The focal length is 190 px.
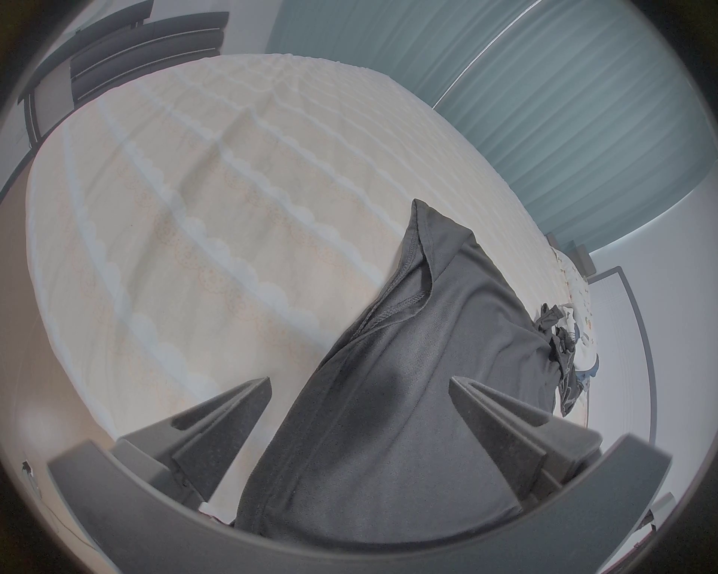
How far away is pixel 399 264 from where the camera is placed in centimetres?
18.7

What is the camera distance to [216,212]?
0.128 meters

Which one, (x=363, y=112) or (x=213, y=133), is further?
(x=363, y=112)

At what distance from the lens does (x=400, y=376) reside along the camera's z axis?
14.5cm

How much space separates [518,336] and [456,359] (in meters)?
0.190

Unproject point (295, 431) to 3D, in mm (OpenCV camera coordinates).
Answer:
(-38, 87, 97)

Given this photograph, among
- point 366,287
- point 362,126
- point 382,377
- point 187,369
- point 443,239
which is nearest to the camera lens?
point 187,369

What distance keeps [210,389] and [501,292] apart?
1.234 ft

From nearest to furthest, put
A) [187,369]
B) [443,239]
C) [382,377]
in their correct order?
[187,369] < [382,377] < [443,239]

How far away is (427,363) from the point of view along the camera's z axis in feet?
0.533

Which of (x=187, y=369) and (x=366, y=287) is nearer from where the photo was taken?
(x=187, y=369)

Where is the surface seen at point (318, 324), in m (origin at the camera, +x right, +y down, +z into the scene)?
(-0.029, 0.028, 0.136)

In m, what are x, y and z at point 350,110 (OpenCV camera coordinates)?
(-0.014, -0.345, 0.296)

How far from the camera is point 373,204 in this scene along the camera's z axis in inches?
8.41

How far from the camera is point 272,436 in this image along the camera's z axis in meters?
0.096

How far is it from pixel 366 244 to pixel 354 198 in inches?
2.37

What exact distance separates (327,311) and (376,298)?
4.4cm

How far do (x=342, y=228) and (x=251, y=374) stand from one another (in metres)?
0.143

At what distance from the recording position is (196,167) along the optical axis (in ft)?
0.410

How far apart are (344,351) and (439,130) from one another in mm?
823

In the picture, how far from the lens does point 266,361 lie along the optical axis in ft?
0.366

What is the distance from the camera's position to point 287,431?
95mm

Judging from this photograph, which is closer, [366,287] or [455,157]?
[366,287]
